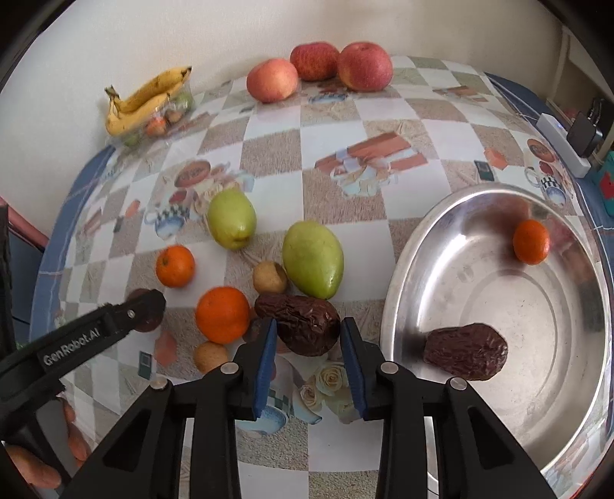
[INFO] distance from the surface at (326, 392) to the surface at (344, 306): 6.0 centimeters
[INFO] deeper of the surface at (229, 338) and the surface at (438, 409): the surface at (229, 338)
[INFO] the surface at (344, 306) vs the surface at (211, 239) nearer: the surface at (344, 306)
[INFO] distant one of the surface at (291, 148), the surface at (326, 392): the surface at (291, 148)
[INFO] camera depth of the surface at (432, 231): 13.3 centimeters
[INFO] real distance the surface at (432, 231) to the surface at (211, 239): 18.0 centimeters
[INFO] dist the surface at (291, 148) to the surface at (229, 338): 18.6 centimeters
